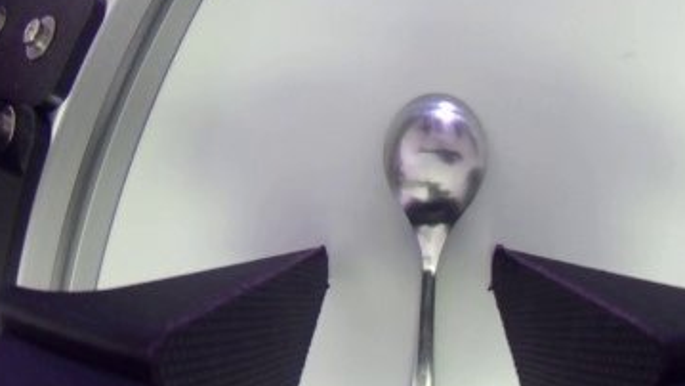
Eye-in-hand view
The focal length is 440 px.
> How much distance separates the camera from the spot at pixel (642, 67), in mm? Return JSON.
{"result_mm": 111}
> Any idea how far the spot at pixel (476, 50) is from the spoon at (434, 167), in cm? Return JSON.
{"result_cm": 3.9}
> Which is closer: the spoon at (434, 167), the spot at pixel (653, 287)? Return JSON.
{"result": "spot at pixel (653, 287)"}
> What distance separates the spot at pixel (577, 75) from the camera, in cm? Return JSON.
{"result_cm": 11.6}
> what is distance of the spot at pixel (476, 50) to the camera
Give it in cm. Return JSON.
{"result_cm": 12.3}
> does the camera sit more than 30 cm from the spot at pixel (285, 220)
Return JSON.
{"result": false}
